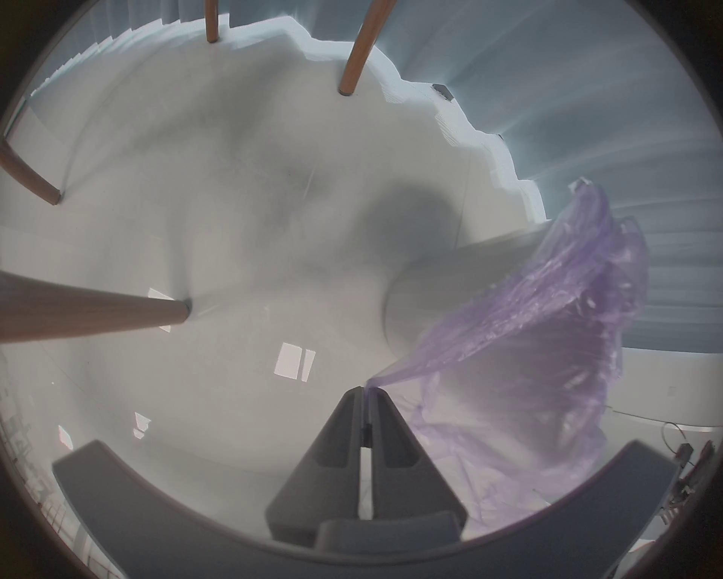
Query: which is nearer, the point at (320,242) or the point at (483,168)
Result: the point at (320,242)
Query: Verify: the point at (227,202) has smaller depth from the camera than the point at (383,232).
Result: yes
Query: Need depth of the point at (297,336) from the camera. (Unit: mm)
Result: 238 mm
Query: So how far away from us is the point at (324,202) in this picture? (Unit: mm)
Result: 249 mm
